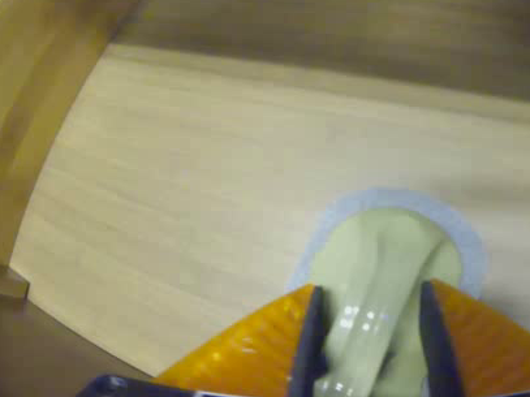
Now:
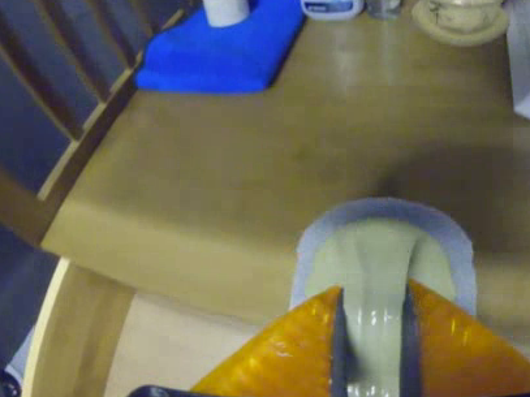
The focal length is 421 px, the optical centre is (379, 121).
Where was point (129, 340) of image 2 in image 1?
[78, 121]
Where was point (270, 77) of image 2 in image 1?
out of view
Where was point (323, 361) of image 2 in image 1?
on the gripper
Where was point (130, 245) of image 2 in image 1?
out of view
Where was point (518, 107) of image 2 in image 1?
out of view
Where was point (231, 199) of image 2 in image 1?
out of view
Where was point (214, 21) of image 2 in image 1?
out of view
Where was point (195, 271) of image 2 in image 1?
out of view
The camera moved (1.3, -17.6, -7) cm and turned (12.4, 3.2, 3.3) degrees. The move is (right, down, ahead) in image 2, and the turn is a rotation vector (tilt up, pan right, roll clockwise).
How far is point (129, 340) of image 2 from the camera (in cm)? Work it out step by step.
Same point in image 1: (78, 121)
Lens distortion: too large to triangulate
Depth by eye ≈ 28.7 cm
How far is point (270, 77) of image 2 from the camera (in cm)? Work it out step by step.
Same point in image 1: out of view, so can't triangulate
Depth by eye ≈ 33.8 cm
